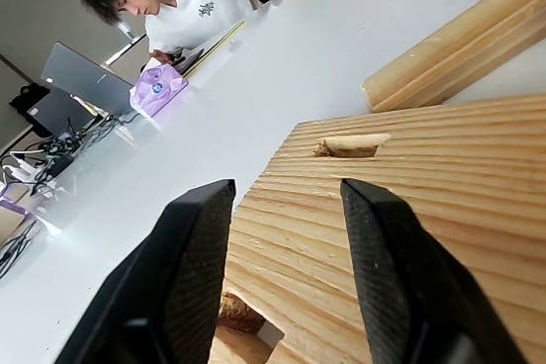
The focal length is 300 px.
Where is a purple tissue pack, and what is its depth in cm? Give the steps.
Location: (160, 83)
Edge pixels: (134, 108), (174, 68)
Span in the image = √((174 - 134)² + (108 - 68)²) = 57 px
Real span ≈ 12.4 cm
Distance = focal length · real span / span in the image = 300 · 12.4 / 57 = 65.3 cm
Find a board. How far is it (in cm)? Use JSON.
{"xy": [490, 172], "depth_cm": 9.2}
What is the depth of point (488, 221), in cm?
8.2
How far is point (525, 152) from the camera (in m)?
0.09
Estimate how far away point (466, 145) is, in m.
0.10
